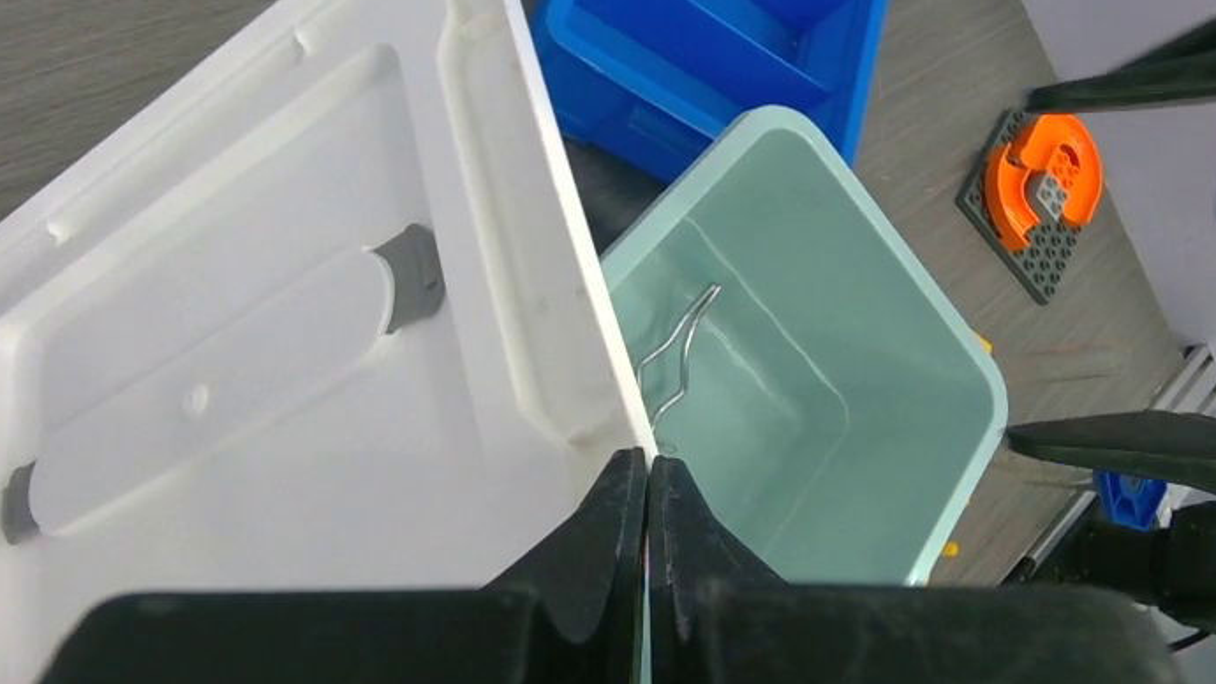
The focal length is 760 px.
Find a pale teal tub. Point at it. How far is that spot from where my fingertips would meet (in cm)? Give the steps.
Where the fingertips would meet: at (639, 462), depth: about 14.9 cm
Pale teal tub: at (834, 427), depth: about 48.9 cm
Forward = object depth - fingertip depth = 48.9 - 14.9 = 34.0 cm
Right of the fingertips: about 11.8 cm
Down from the fingertips: about 1.9 cm
Total distance = sqrt(forward^2 + right^2 + down^2) = sqrt(34.0^2 + 11.8^2 + 1.9^2) = 36.0 cm
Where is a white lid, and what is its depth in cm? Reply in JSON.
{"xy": [268, 441], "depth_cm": 20.0}
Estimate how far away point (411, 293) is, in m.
0.192
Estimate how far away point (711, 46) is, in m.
0.479
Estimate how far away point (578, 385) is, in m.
0.165
